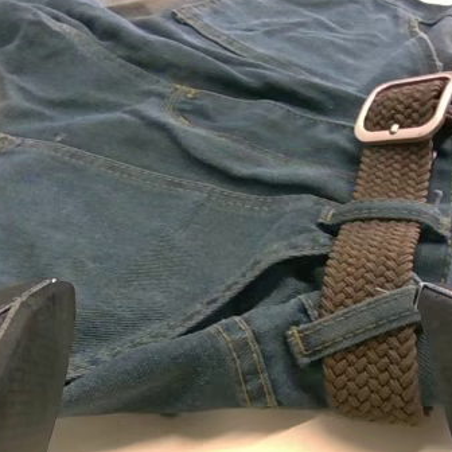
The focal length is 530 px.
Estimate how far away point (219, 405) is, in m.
0.189
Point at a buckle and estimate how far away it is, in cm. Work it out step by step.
Position in the image: (396, 136)
Edges: (358, 119), (450, 103)
Size in the image = √((450 - 358)² + (119 - 103)²) = 93 px
Actual size ≈ 4.6 cm
Distance from the camera = focal length · actual size / size in the image = 530 · 4.6 / 93 = 26.2 cm
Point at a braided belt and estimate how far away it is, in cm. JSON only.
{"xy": [371, 378], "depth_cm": 18.1}
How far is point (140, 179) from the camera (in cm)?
29.6
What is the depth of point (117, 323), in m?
0.230
